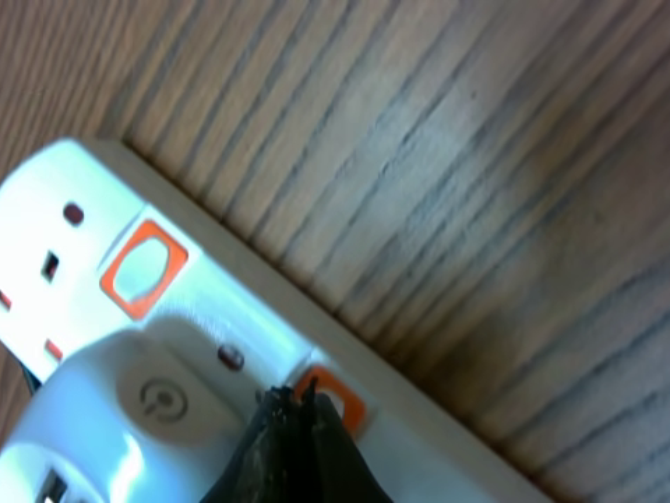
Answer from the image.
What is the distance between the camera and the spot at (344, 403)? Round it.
Maybe 10 centimeters.
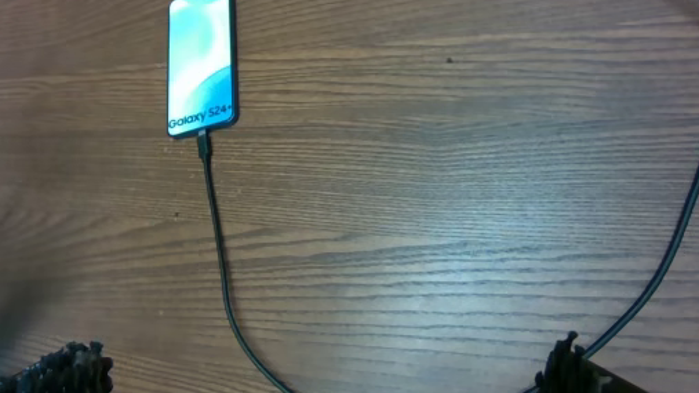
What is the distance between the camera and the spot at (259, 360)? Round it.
Maybe 34 centimeters.
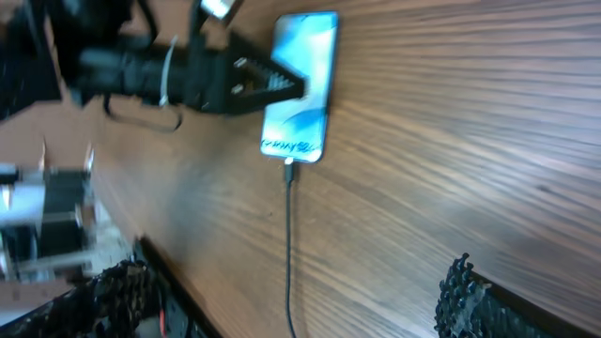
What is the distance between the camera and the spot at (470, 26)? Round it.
Maybe 24 centimeters.
